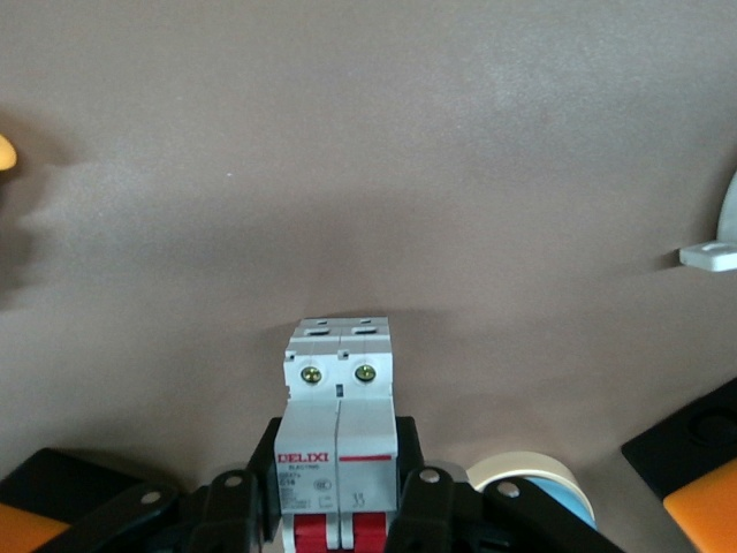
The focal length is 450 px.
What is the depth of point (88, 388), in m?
0.198
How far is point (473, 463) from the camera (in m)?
0.203
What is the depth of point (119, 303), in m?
0.187
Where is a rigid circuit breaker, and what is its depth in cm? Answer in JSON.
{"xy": [336, 438], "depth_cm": 13.0}
